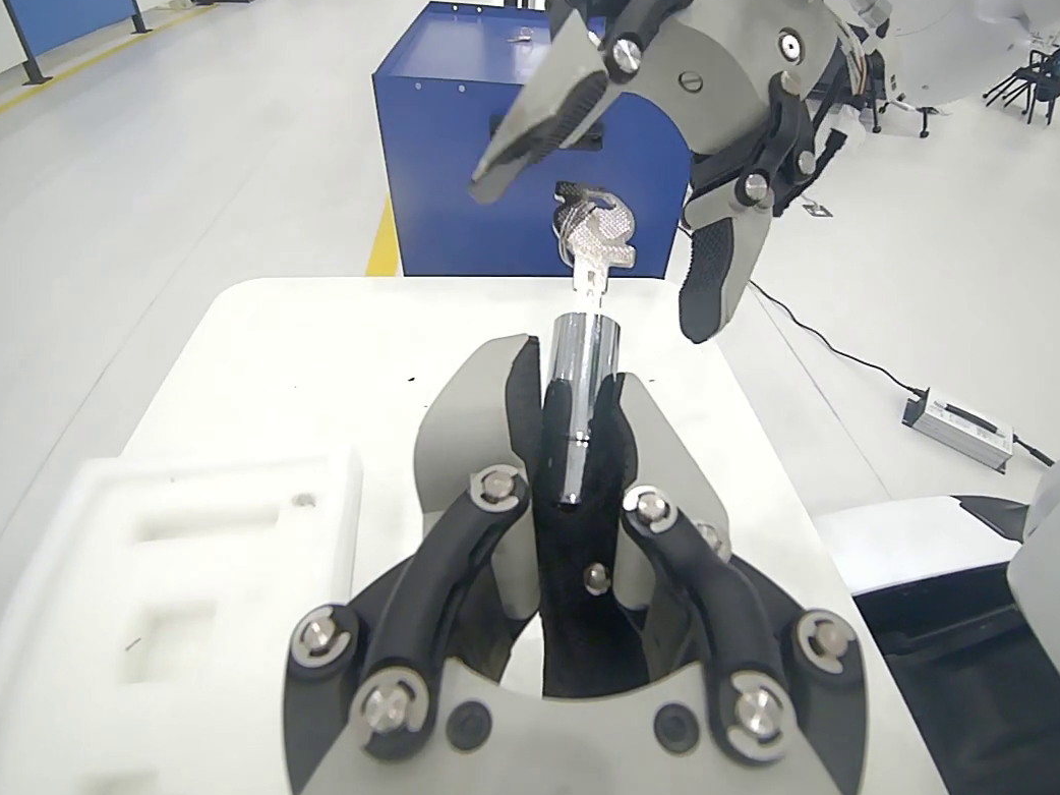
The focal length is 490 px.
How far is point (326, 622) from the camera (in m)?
0.069
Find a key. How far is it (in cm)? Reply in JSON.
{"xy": [593, 224], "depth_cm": 14.9}
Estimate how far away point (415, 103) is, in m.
0.563
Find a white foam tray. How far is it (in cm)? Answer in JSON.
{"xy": [119, 746], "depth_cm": 24.3}
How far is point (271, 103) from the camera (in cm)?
265.1
